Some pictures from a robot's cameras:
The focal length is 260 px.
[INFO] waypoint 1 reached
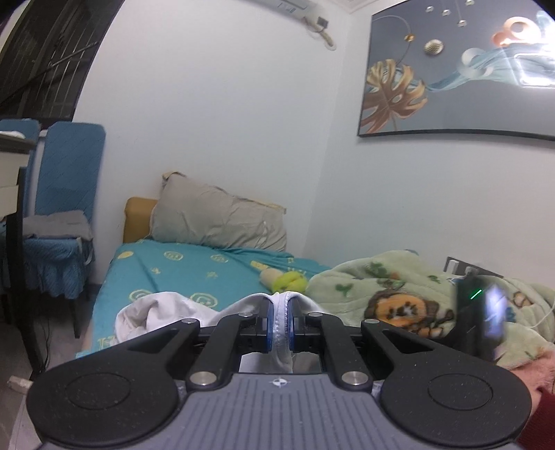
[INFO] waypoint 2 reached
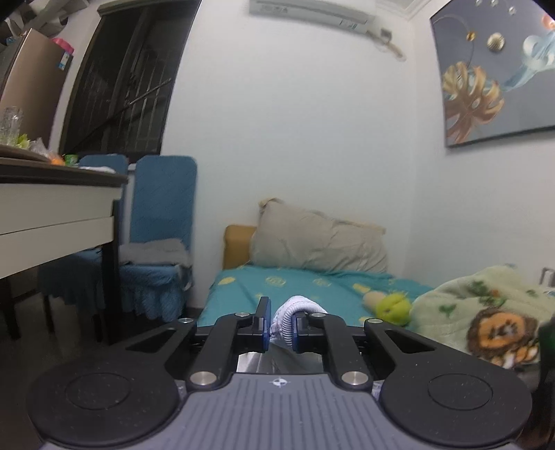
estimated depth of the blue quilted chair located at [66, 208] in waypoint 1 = 93.9 cm.
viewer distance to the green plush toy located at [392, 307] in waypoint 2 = 72.1 cm.
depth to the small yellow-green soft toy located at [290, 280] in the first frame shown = 81.2 cm.
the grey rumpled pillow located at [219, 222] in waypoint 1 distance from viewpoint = 116.7 cm.
